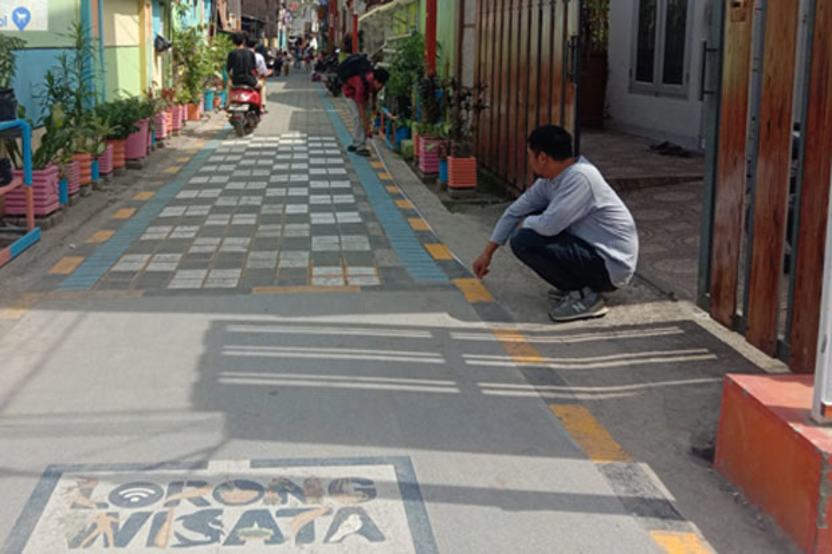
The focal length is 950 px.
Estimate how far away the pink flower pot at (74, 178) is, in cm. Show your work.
Edge pixels: (73, 159), (74, 194)
True size ~ 35.9 cm
Size in pixels = sqrt((74 - 73)**2 + (194 - 159)**2) = 35 px
Distance = focal length * true size / size in pixels = 950 * 35.9 / 35 = 974.4 cm
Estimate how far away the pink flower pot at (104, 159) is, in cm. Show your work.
Edge pixels: (107, 144), (107, 174)
True size ~ 34.6 cm
Size in pixels = 174 - 144 = 30 px
Distance = focal length * true size / size in pixels = 950 * 34.6 / 30 = 1095.7 cm
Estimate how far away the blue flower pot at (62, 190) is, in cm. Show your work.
Edge pixels: (62, 178), (64, 206)
True size ~ 27.4 cm
Size in pixels = sqrt((64 - 62)**2 + (206 - 178)**2) = 28 px
Distance = focal length * true size / size in pixels = 950 * 27.4 / 28 = 929.6 cm
